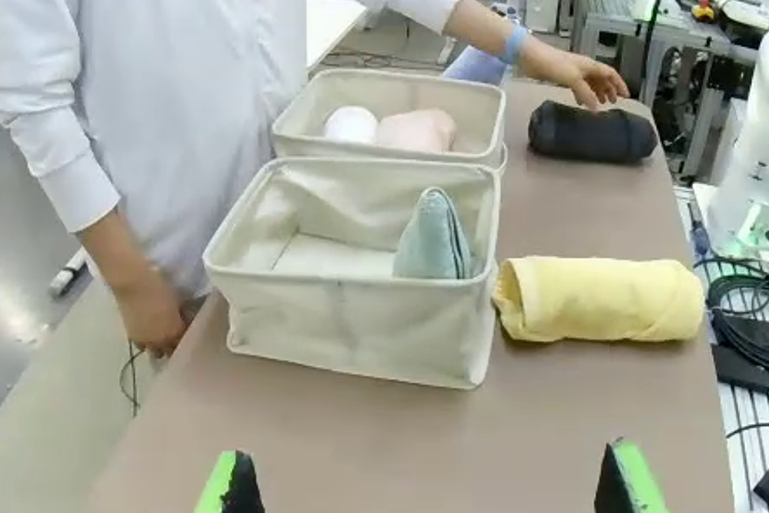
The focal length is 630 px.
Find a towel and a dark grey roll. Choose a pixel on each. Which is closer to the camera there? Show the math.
Towel: pixel (551, 298), depth ~ 64.1 cm
Dark grey roll: pixel (613, 137), depth ~ 94.4 cm
Depths: 64.1 < 94.4
Answer: towel
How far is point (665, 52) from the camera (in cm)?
253.6
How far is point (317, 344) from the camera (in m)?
0.625
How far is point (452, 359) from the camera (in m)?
0.607
